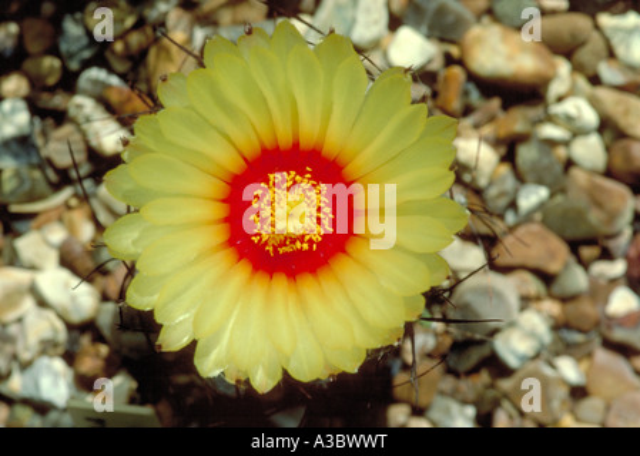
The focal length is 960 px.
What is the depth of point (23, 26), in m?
0.227
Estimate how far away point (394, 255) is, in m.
0.170
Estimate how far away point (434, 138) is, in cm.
16.5
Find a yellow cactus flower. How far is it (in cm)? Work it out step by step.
Position in the image: (284, 208)
Edge pixels: (204, 374), (358, 57)
Apparent span = sqrt((358 - 204)^2 + (374 - 57)^2) = 352 px
True span: about 6.3 cm
Depth = focal length * true span / apparent span = 960 * 6.3 / 352 = 17.2 cm
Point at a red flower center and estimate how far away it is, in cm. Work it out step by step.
Position in the image: (290, 211)
Edge pixels: (233, 247), (342, 177)
Apparent span = sqrt((342 - 233)^2 + (247 - 177)^2) = 130 px
True span: about 2.5 cm
Depth = focal length * true span / apparent span = 960 * 2.5 / 130 = 18.5 cm
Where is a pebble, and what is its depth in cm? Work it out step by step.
Position in the image: (506, 57)
Edge pixels: (461, 42), (553, 74)
Apparent span = sqrt((553 - 461)^2 + (74 - 42)^2) = 97 px
True span: about 2.3 cm
Depth = focal length * true span / apparent span = 960 * 2.3 / 97 = 22.8 cm
